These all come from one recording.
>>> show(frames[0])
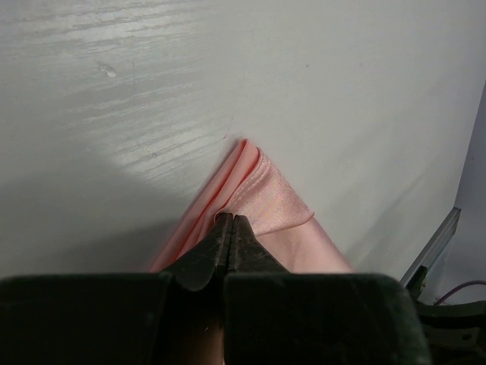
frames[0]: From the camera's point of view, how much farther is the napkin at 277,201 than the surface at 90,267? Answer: 2.6 inches.
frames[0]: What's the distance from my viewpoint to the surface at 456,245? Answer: 27.4 inches.
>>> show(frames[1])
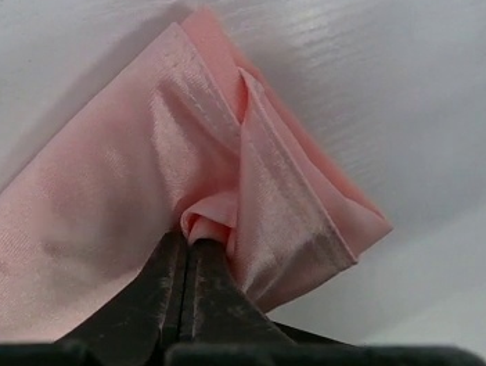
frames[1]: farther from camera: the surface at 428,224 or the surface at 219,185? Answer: The surface at 428,224.
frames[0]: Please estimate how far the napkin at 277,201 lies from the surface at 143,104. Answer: 3.8 inches.
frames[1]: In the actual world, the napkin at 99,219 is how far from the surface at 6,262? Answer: 1.1 inches.
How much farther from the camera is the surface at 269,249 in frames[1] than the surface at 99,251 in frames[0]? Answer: 1.1 inches.
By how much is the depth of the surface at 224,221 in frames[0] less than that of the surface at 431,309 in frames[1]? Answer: 4.1 inches.
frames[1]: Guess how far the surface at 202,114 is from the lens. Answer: 5.4 inches.
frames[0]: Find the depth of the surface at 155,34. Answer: 4.1 inches.
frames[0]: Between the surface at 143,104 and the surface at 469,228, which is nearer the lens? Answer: The surface at 143,104.
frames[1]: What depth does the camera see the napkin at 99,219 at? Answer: 5.6 inches.
